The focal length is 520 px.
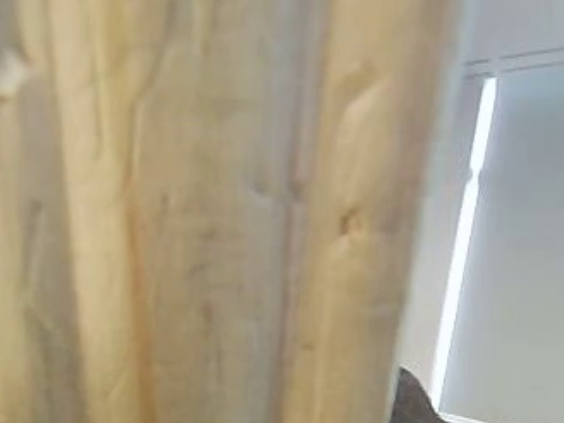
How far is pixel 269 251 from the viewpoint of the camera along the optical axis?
5.5cm

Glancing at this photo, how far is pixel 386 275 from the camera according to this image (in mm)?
57

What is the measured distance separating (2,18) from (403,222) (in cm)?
4.2

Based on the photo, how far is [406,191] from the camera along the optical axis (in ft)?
0.185

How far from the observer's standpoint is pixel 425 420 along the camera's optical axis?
2.65 inches

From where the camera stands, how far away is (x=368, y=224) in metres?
0.056

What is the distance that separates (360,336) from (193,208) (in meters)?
0.023

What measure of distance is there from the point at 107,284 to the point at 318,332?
0.023m

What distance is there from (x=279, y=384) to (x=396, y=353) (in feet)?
0.044

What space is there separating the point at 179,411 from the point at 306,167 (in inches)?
1.17

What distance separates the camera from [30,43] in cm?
4.7

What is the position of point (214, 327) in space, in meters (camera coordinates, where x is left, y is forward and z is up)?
(0.007, 0.055, -0.012)

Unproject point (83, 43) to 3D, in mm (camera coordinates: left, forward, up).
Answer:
(18, 47, 15)

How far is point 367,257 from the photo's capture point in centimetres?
5.6

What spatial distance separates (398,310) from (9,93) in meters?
0.045

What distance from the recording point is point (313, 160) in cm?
5.4

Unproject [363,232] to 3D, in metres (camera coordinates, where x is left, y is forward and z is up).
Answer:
(-0.008, 0.056, -0.002)

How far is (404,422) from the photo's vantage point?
6.6 centimetres
